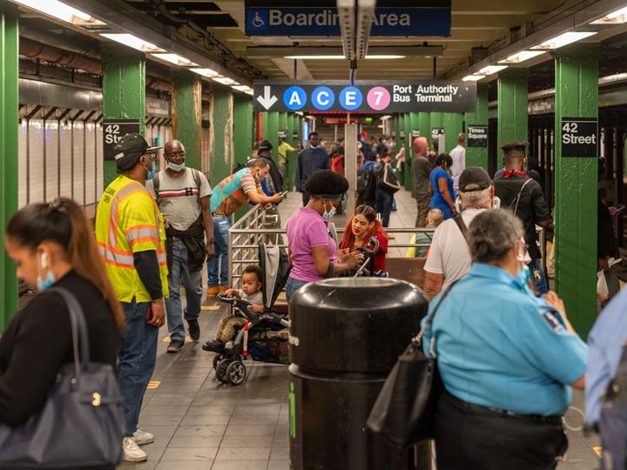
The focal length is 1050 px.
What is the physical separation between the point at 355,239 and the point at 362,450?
312cm

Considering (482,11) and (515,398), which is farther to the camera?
(482,11)

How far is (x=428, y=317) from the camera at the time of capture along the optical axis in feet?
12.1

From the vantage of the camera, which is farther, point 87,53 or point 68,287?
point 87,53

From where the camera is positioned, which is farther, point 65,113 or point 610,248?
point 65,113

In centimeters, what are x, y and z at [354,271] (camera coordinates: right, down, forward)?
(29, 26, 745)

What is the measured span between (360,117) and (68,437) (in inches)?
1158

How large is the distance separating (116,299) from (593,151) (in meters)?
6.67

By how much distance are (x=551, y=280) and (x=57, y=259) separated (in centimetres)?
1058

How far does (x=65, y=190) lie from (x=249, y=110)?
14.1 feet

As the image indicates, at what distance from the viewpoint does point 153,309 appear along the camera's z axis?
5.78 meters

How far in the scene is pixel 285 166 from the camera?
2937 centimetres

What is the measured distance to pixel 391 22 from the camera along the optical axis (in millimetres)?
8069

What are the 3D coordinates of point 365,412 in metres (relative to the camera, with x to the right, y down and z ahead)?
(0.22, 0.75, 4.46)

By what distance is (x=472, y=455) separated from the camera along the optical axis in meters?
3.49

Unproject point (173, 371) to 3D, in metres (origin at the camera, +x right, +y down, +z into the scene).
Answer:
(-1.13, 1.10, 8.52)

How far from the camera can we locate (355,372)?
4450 millimetres

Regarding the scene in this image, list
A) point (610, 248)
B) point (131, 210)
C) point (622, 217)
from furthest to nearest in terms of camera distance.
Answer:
1. point (622, 217)
2. point (610, 248)
3. point (131, 210)

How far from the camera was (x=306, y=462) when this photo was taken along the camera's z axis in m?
4.65

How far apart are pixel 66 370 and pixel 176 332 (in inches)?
243

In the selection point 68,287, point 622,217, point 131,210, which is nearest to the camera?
point 68,287

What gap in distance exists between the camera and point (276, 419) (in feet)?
23.1

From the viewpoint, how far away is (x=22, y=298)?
44.1 feet
